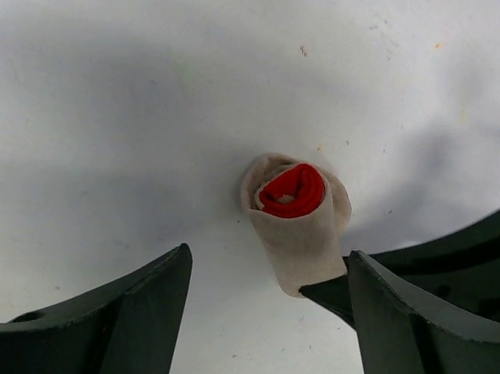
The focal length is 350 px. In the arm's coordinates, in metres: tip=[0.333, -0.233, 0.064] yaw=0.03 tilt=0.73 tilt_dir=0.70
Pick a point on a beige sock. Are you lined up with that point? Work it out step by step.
Beige sock: at (297, 222)
Going straight down, the gripper lands at: (216, 211)
Offset right in the picture ≈ 0.023 m
Offset up in the picture ≈ 0.005 m (measured in the arm's xy plane; from this camera angle, the point appears below the landing spot)
Picture right, in the arm's axes = (cos(yaw), sin(yaw)) = (cos(0.03), sin(0.03)) = (1.000, 0.030)
Picture up, in the arm's axes = (-sin(yaw), cos(yaw)) = (-0.030, 1.000)
Move = offset right × picture right + offset up × picture up = 0.023 × (1.000, 0.030) + 0.005 × (-0.030, 1.000) = (0.023, 0.006) m
Goal = tip + move = (0.333, -0.233) + (0.023, 0.006) = (0.356, -0.227) m
Length of the move = √(0.023² + 0.006²) = 0.024 m
Lined up (within 0.02 m)? 0.024 ≥ 0.02, so no
